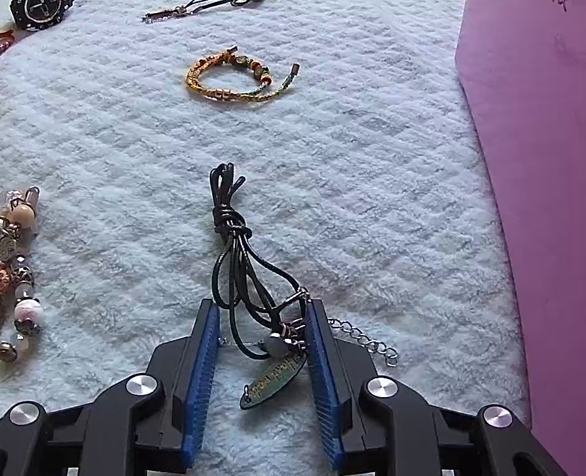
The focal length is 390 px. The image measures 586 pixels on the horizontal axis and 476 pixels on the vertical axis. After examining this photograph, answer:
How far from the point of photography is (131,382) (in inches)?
2.98

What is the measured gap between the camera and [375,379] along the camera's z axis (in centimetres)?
8.1

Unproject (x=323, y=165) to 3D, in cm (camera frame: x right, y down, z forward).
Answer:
(1.4, -3.2, 17.0)

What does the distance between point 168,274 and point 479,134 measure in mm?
171

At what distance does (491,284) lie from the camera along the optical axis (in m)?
0.138

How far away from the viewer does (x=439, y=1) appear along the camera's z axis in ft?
1.103

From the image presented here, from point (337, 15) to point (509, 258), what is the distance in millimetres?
239

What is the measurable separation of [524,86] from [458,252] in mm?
74

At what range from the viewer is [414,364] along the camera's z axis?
0.393 feet

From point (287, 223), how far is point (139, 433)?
0.099m

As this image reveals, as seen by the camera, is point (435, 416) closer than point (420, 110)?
Yes

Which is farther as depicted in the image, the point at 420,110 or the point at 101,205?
the point at 420,110

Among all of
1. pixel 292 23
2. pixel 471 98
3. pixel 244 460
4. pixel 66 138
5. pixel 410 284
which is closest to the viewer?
pixel 244 460

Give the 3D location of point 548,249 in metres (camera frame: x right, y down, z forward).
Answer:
(0.086, 0.005, 0.109)

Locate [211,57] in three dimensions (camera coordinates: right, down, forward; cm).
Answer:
(-4.9, -11.2, 21.7)

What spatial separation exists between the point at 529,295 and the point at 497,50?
11.6cm

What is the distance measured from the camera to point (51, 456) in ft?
0.190

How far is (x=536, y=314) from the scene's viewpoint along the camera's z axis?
4.41 inches

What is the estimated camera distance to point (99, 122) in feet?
0.584

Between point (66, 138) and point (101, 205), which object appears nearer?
point (101, 205)

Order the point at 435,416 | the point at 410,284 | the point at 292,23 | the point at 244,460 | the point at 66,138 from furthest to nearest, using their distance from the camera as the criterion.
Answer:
1. the point at 292,23
2. the point at 66,138
3. the point at 410,284
4. the point at 244,460
5. the point at 435,416

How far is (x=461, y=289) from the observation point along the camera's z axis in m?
0.137

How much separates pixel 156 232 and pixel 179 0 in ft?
0.881
